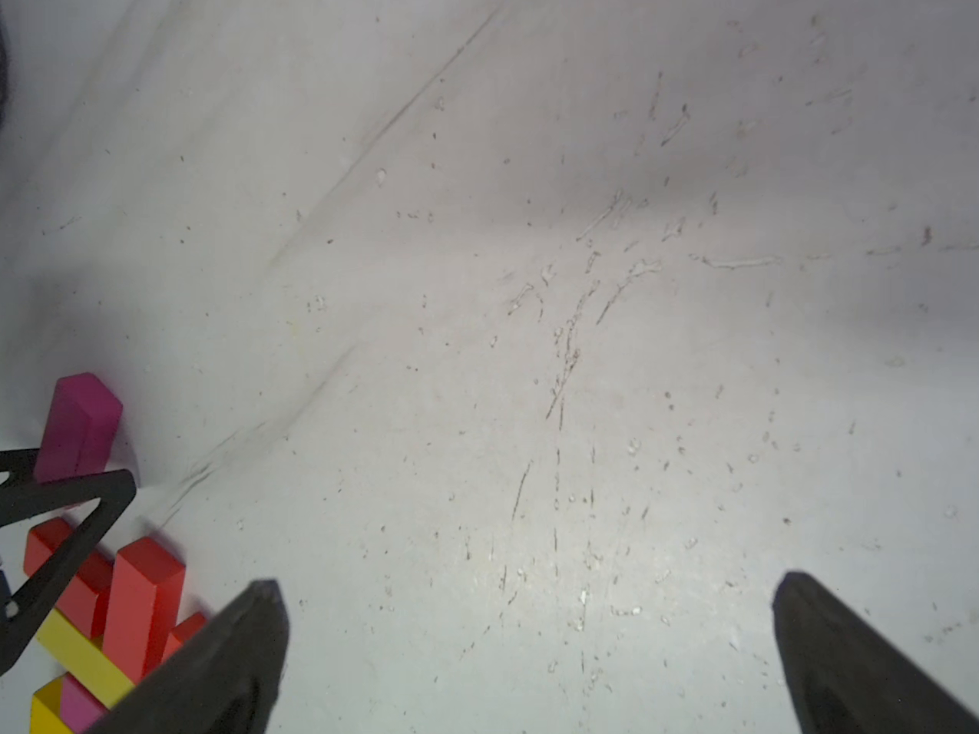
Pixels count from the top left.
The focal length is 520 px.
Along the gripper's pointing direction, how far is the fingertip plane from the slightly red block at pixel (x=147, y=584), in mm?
100 millimetres.
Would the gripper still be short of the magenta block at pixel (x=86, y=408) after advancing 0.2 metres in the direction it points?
no
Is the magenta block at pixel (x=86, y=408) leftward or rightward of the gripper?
left
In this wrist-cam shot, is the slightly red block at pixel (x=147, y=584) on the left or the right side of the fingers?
Left!
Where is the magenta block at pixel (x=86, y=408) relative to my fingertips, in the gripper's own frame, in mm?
Measured from the fingertips in gripper coordinates, the magenta block at pixel (x=86, y=408) lies 214 millimetres to the left, 63 millimetres down and 140 millimetres forward.
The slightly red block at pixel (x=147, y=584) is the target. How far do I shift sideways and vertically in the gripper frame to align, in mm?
Move the gripper 179 millimetres to the left and 128 millimetres down.
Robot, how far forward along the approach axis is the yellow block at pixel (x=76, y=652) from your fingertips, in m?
Roughly 0.105 metres ahead of the tips.
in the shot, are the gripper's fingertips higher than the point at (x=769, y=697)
Yes.
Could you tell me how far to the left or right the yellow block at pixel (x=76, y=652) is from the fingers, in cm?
Best guess: 23.9 centimetres to the left.
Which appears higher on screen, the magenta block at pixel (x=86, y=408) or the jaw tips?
In the picture, the magenta block at pixel (x=86, y=408) appears higher than the jaw tips.
